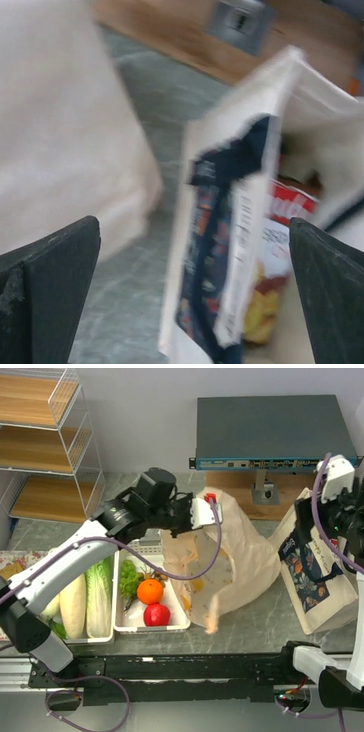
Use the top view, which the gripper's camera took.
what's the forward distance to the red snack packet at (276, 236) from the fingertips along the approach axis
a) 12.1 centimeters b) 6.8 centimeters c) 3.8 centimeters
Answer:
a
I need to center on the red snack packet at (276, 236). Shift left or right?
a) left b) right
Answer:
b
